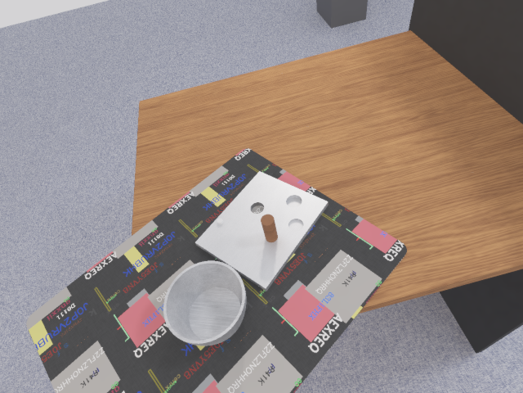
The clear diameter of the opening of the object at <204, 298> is 4.8 in.
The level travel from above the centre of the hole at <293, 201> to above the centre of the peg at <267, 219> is 3.7 in.
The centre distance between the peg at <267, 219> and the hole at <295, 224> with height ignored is 2.1 in.
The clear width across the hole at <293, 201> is 1.3 in.
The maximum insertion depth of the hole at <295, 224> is 0.2 in.
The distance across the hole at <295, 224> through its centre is 1.2 in.
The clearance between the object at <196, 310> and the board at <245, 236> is 1.0 in.
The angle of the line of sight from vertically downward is 39 degrees.
